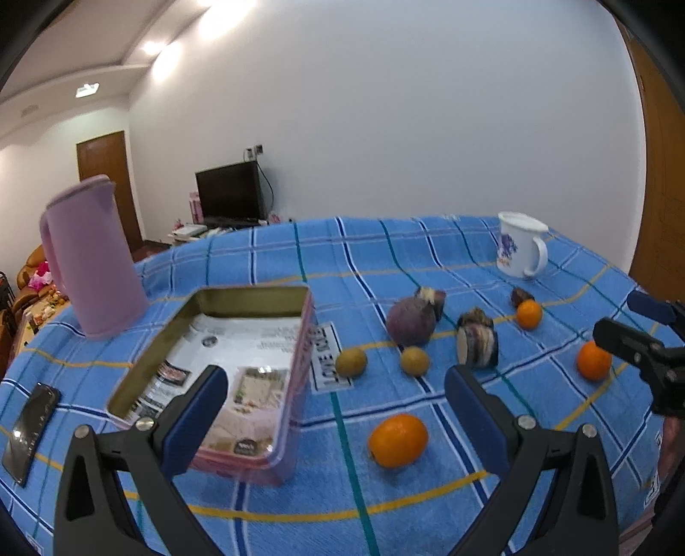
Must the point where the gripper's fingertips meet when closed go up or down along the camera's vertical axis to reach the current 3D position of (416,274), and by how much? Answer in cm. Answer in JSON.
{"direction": "up", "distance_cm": 6.4}

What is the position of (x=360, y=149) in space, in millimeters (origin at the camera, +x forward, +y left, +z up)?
(1314, -140, 811)

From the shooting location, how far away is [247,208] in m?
1.767

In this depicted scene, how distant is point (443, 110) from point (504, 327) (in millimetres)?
1243

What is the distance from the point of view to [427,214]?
4.289ft

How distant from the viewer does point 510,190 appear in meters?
1.010

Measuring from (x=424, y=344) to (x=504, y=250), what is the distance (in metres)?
0.267

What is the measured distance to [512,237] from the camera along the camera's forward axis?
353 millimetres

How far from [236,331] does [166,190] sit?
3163mm

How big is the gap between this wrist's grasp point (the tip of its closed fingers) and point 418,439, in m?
0.078

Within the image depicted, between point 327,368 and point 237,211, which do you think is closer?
point 327,368

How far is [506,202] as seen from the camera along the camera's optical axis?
1.052 meters

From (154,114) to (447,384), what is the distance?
3721 mm

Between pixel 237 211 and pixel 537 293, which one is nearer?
pixel 537 293

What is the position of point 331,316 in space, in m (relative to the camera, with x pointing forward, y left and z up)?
(0.308, 0.005, -0.028)

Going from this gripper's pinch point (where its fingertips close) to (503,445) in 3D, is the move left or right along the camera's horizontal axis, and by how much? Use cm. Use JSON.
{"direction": "right", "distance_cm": 5.0}

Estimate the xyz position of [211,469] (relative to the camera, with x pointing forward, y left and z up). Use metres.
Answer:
(0.131, 0.083, -0.118)

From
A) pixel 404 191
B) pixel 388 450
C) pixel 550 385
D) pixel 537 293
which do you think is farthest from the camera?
pixel 404 191

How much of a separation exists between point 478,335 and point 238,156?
2097 millimetres

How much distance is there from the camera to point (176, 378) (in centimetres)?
21.7

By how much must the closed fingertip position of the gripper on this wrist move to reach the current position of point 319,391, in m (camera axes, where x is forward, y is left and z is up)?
(0.084, 0.014, -0.051)

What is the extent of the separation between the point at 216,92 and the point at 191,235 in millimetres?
1276

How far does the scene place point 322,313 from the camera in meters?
0.316

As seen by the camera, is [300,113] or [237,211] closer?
[300,113]

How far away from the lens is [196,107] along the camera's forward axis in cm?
171.0

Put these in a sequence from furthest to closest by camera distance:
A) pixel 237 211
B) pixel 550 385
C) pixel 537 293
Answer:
pixel 237 211, pixel 537 293, pixel 550 385

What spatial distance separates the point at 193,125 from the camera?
182.7cm
